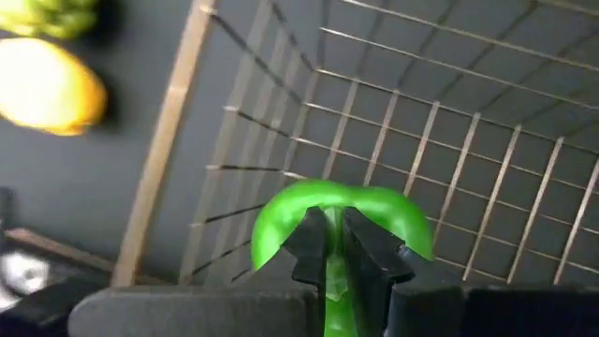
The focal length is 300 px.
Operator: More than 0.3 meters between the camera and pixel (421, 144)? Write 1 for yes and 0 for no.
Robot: 0
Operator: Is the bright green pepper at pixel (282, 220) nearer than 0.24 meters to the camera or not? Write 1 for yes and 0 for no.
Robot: 1
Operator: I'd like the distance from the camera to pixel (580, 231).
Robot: 0.208 meters
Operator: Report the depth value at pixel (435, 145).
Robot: 0.212 meters
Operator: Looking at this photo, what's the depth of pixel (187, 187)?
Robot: 0.226 meters
